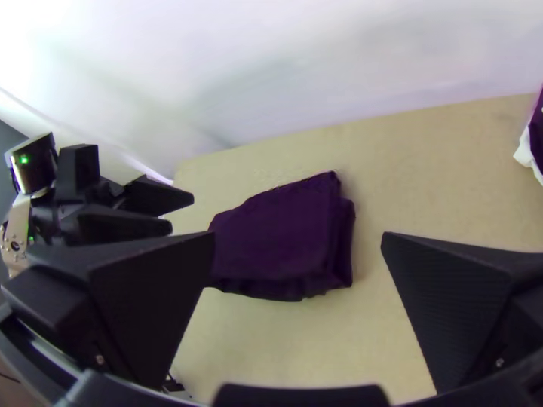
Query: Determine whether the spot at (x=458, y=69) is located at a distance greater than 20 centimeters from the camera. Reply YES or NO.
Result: YES
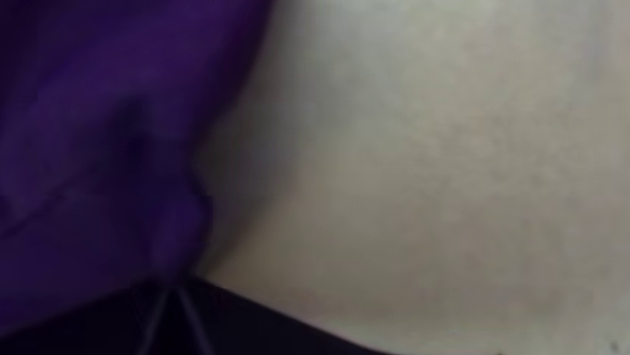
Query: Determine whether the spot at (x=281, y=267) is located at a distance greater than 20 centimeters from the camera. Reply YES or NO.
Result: NO
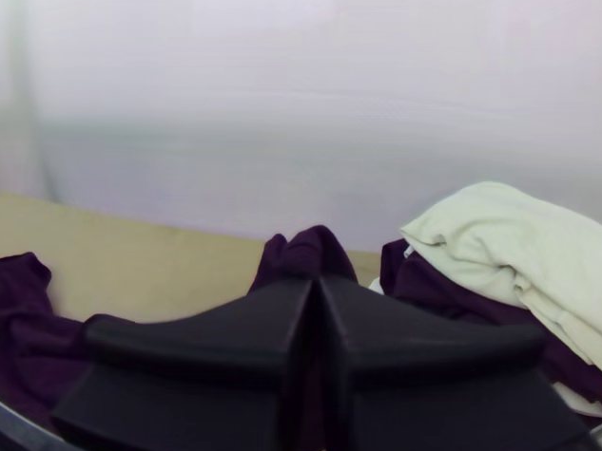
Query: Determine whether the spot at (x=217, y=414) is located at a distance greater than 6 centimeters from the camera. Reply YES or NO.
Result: NO
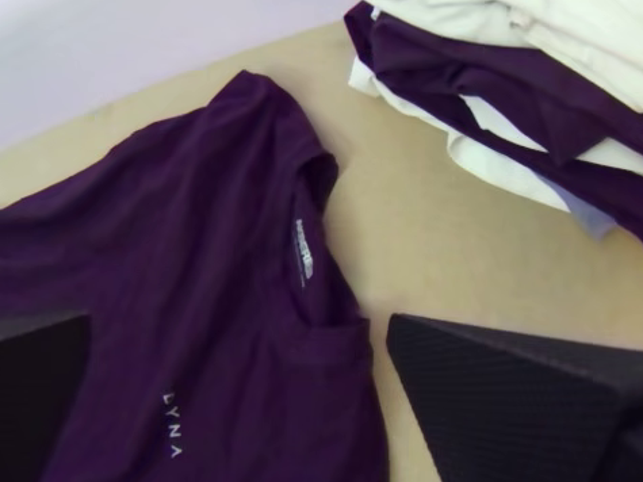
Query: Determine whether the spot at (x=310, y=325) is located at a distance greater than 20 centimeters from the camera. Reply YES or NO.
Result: YES
